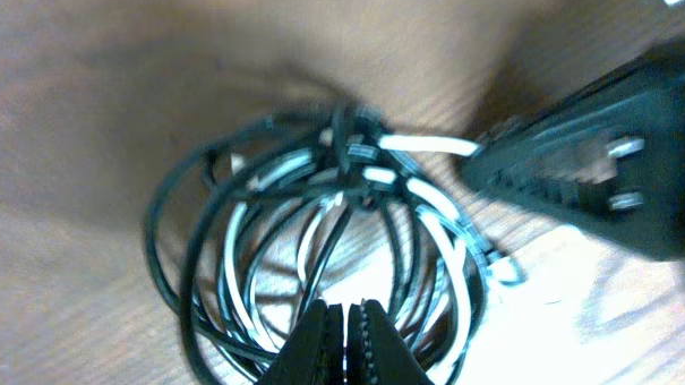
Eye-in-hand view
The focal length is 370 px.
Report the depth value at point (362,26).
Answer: roughly 169 mm
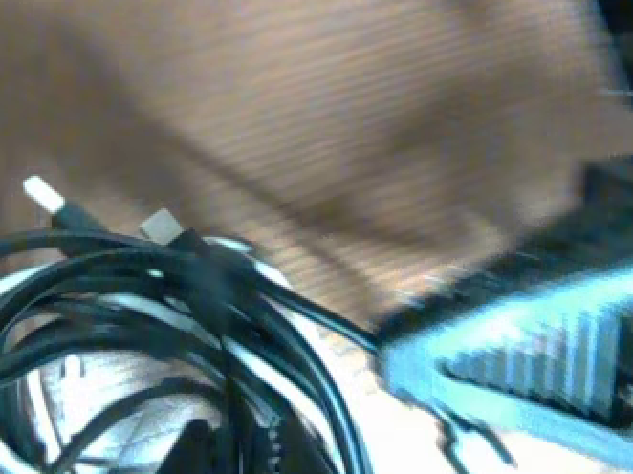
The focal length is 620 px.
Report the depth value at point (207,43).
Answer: roughly 225 mm
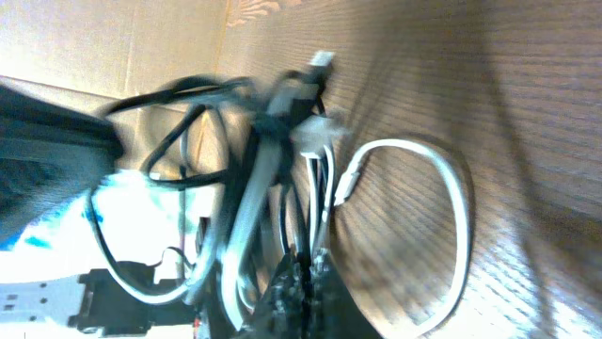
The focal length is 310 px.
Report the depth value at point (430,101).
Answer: roughly 144 mm
